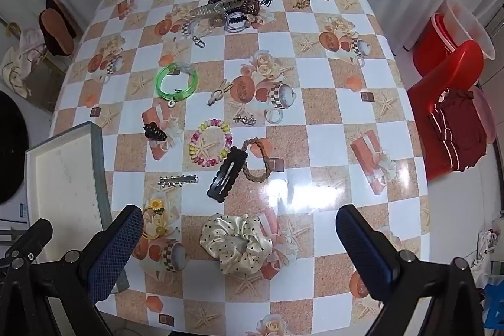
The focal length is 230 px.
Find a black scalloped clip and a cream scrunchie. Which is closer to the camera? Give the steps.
Black scalloped clip: pixel (227, 174), depth ≈ 32.8 cm
Cream scrunchie: pixel (225, 235), depth ≈ 29.3 cm
Comparison: 29.3 < 32.8
Closer: cream scrunchie
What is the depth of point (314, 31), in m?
0.405
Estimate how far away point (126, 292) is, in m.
0.283
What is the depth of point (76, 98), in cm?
40.1
